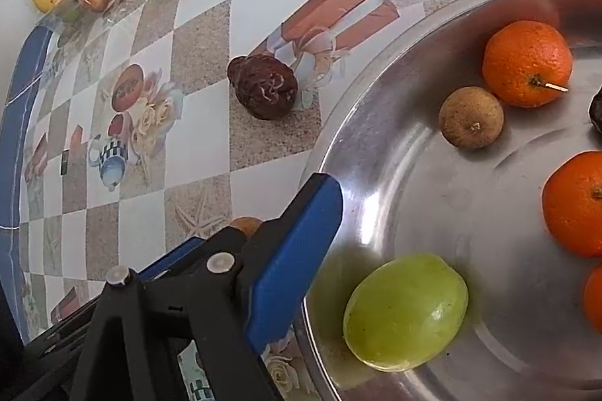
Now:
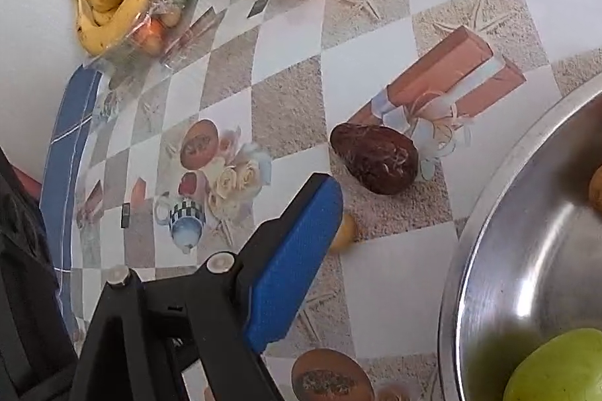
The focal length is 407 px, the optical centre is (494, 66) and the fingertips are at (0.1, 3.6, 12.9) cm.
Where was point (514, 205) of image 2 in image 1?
[361, 126]
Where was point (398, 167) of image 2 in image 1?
[273, 91]
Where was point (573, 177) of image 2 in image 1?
[428, 106]
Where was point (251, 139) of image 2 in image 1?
[169, 79]
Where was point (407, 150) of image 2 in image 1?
[283, 76]
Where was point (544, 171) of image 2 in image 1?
[395, 97]
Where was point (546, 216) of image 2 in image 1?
[397, 143]
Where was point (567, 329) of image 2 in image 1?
[408, 254]
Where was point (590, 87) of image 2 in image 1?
[441, 14]
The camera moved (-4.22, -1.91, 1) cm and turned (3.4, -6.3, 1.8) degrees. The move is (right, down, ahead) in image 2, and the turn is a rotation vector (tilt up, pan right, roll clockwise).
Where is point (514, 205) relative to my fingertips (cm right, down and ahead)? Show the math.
Match in image 1: (361, 126)
Lens distortion: small
With the camera's turn undone = (361, 126) rotated by (-3.4, 6.3, -1.8) degrees = (410, 152)
Parallax in x = 410 - 514 = -104 px
Pixels from centre = 410 - 494 = -84 px
Depth = (focal length * move right - pixels from centre * move ahead) / parallax = (407 * (-4.22) - (-84) * 1) / (-104) = (-1717.54 - (-84)) / (-104) = -1633.54 / (-104) = 15.7 cm
Right of the camera: about 0.8 cm
Down from the camera: about 5.6 cm
From the fingertips = (right, down, depth) - fingertips = (0.8, 5.6, 15.7) - (0.1, 3.6, 12.9) = (0.7, 2.0, 2.8) cm
Is that point where the fingertips would close? no
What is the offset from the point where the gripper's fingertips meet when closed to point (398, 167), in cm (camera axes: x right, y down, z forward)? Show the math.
Match in image 1: (273, 91)
Lens distortion: too large to triangulate
Estimated depth: about 17.3 cm
Right of the camera: about -4.3 cm
Down from the camera: about 4.5 cm
From the fingertips = (right, down, depth) - fingertips = (-4.3, 4.5, 17.3) - (0.1, 3.6, 12.9) = (-4.4, 0.9, 4.4) cm
Is that point where the fingertips would close? no
